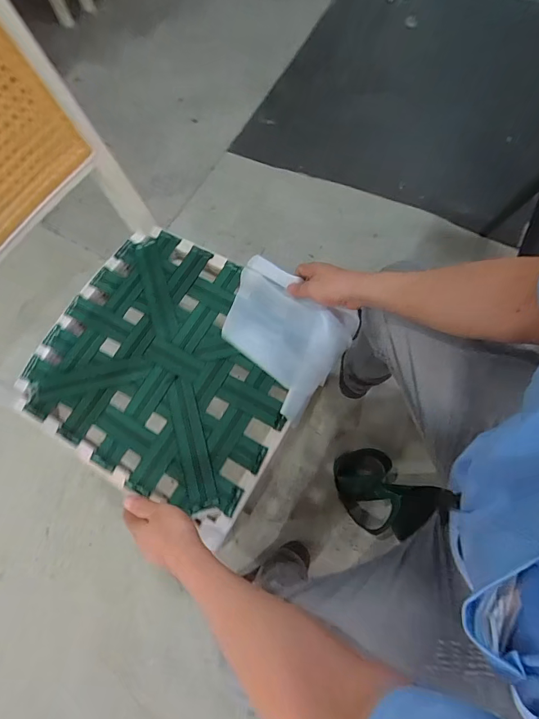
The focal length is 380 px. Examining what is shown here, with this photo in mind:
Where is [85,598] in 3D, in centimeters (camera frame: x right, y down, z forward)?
(-45.6, 59.3, 93.6)

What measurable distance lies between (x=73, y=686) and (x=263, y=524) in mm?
555

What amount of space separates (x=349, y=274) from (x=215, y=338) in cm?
25.8

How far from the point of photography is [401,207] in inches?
48.15

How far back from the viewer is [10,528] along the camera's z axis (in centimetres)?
99.6

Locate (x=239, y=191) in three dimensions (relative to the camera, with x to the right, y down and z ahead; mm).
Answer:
(-102, -579, 1299)

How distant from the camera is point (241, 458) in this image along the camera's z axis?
60.7 cm

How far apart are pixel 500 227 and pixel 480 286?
0.81 meters

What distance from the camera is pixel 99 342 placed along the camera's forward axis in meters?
0.68

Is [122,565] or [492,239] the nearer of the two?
[122,565]

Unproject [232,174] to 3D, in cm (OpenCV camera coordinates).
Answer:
(-12.9, -63.6, 129.7)

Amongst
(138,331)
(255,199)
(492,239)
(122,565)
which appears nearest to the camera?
(138,331)

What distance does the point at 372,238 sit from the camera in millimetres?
1184

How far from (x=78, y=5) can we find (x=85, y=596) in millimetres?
2237

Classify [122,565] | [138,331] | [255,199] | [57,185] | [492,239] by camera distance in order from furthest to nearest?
[255,199]
[492,239]
[122,565]
[138,331]
[57,185]

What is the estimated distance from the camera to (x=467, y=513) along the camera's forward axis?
390 mm

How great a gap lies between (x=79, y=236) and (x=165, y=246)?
27.39 inches

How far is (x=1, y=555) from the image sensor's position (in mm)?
981

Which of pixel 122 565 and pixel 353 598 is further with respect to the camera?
pixel 122 565

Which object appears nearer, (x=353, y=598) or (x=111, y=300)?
(x=353, y=598)

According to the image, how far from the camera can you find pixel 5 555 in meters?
0.98

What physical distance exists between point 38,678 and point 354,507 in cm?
84.3

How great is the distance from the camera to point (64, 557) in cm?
97.1
